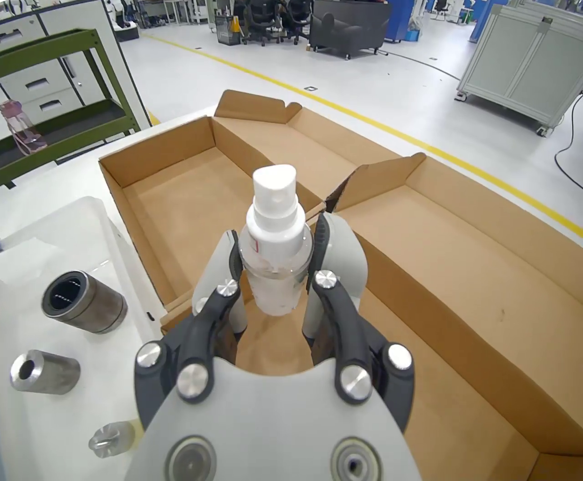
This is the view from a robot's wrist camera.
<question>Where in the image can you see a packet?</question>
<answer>packet not visible</answer>
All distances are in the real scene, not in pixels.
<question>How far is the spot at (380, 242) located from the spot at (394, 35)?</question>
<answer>4.790 meters</answer>
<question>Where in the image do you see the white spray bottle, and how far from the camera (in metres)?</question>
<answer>(275, 215), 0.086 meters</answer>
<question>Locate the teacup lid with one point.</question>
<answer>no teacup lid in this image</answer>
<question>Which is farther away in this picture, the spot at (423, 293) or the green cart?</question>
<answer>the green cart</answer>
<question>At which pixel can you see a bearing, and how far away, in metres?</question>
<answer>(85, 301), 0.207 meters</answer>
